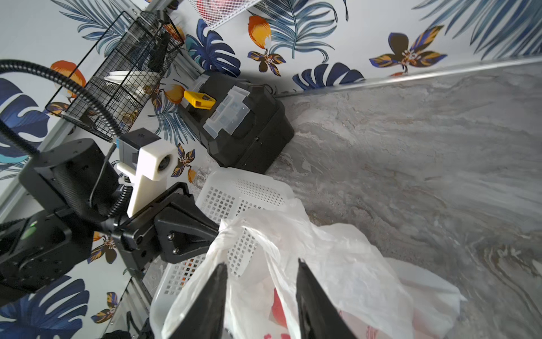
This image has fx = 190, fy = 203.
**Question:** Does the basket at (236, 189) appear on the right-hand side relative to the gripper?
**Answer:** Nope

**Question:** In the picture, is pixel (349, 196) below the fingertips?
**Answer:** Nope.

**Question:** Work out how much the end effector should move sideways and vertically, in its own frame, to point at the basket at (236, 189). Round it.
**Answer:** You'd move 8 centimetres to the left and 20 centimetres down.

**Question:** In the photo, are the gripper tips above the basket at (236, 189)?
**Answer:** Nope.

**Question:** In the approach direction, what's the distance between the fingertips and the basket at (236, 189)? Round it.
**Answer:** Around 38 centimetres to go.

